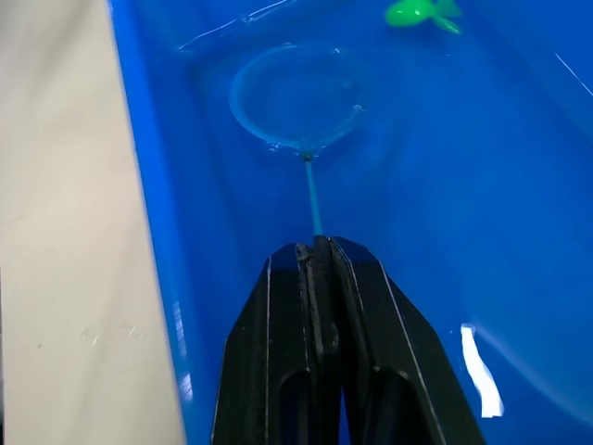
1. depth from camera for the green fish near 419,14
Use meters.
0.186
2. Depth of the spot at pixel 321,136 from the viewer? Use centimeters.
17.0
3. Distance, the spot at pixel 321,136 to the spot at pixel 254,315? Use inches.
4.8
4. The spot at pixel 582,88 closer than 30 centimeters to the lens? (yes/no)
yes
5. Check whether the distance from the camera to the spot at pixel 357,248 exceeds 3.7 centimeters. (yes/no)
yes
